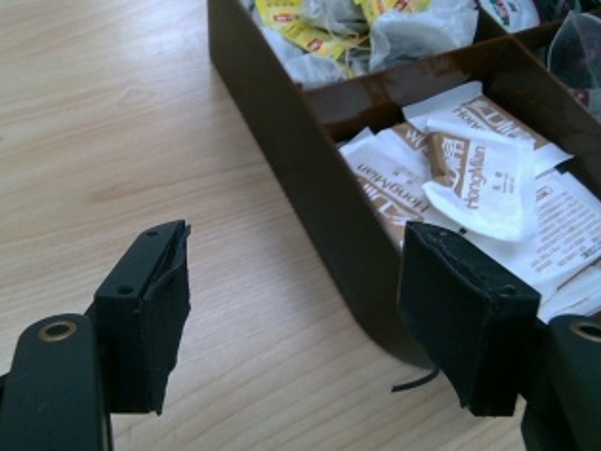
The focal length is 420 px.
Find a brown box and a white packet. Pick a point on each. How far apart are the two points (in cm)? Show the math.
Brown box: pixel (300, 121), depth ~ 16.7 cm
White packet: pixel (460, 106), depth ~ 21.7 cm
Difference in the image plane ~ 9.2 cm
Depth difference = 21.7 - 16.7 = 5.0 cm
Distance = sqrt(difference in the image plane**2 + depth difference**2) = sqrt(9.2**2 + 5.0**2) = 10.5 cm
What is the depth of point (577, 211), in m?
0.180
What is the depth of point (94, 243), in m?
0.193
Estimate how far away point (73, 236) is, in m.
0.194
